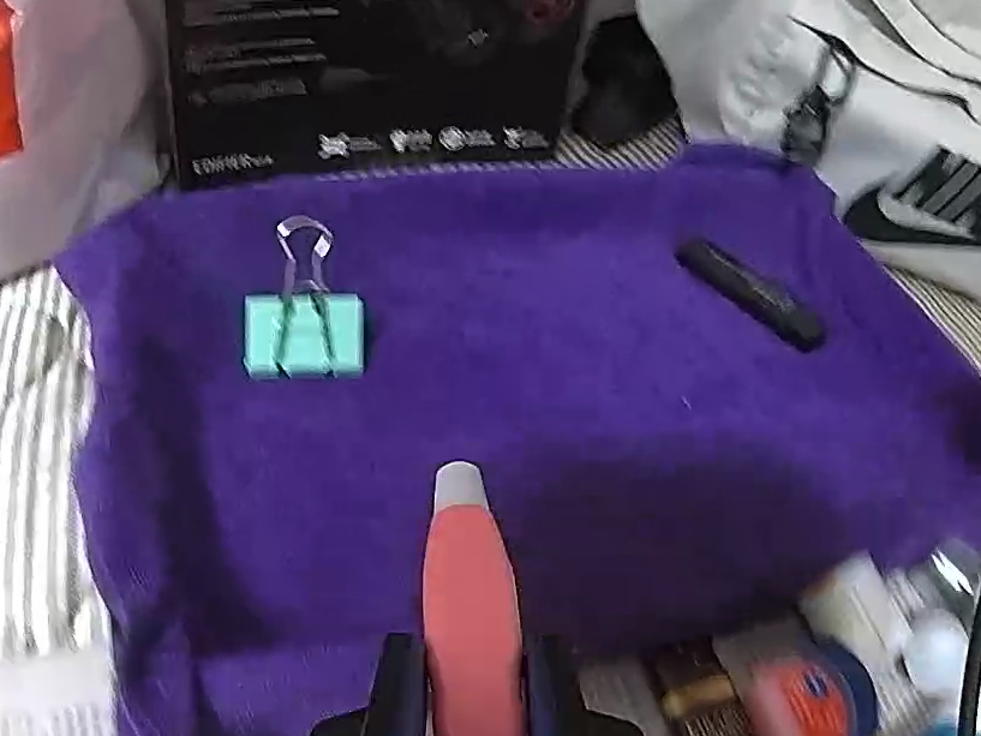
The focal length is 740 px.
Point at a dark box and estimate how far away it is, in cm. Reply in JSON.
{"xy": [712, 702], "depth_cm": 19.1}
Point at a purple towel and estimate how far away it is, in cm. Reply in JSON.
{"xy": [484, 378], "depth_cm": 26.7}
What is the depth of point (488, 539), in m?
0.130
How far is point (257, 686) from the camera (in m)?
0.155
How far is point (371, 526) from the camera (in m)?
0.222
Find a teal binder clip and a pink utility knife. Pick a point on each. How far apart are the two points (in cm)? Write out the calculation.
Teal binder clip: pixel (309, 348), depth ≈ 25.4 cm
Pink utility knife: pixel (478, 669), depth ≈ 11.5 cm
Difference in the image plane ≈ 9.5 cm
Depth difference = 25.4 − 11.5 = 13.9 cm
Distance = √(difference in the image plane² + depth difference²) = √(9.5² + 13.9²) = 16.8 cm
